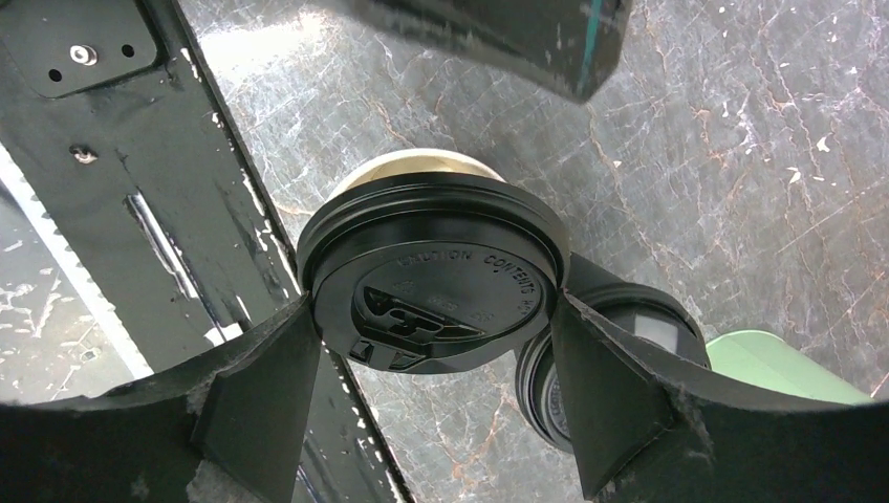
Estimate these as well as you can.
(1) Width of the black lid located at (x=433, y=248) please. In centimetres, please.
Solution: 8.0 cm
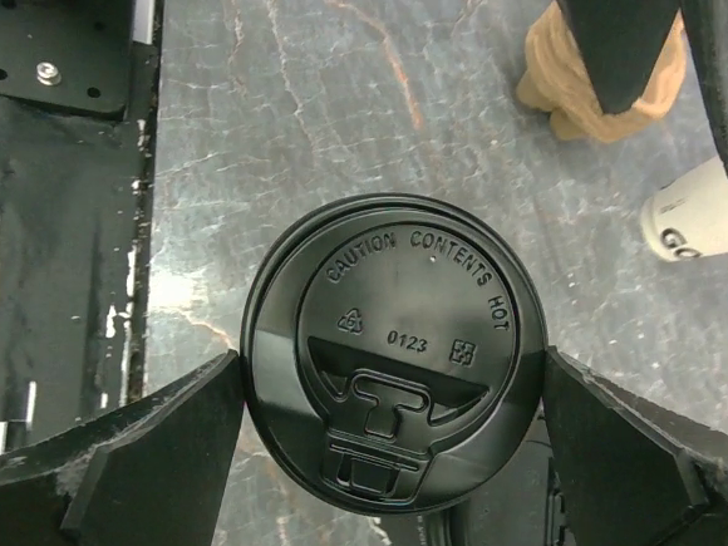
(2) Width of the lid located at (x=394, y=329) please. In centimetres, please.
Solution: 7.9 cm
